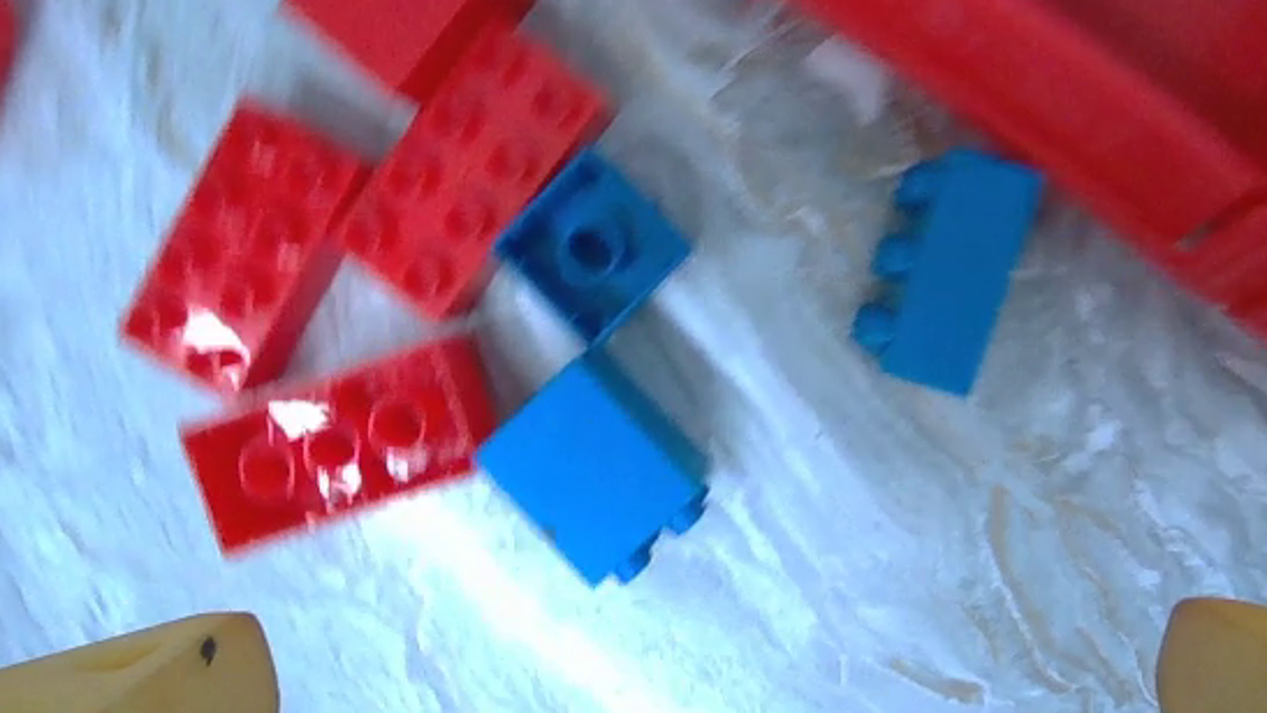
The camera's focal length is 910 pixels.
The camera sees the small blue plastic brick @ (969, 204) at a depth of 18.1 centimeters.
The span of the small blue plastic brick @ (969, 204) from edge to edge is 2.8 centimeters.
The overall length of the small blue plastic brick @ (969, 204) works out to 4.7 centimeters.
